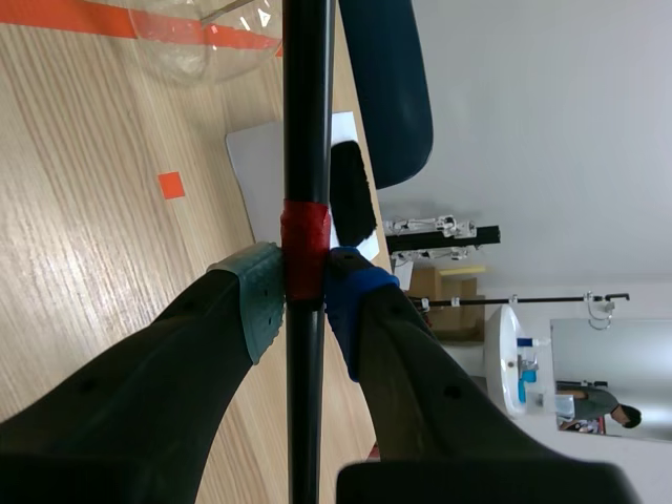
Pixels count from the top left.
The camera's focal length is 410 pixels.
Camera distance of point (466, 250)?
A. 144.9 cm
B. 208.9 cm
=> B
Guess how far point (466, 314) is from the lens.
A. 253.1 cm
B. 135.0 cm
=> A
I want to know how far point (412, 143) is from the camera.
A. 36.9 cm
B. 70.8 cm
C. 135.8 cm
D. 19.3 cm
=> B
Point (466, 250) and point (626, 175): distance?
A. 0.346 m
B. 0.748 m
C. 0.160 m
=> B
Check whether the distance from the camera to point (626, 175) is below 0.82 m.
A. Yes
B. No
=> B
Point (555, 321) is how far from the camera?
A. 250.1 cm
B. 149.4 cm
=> A
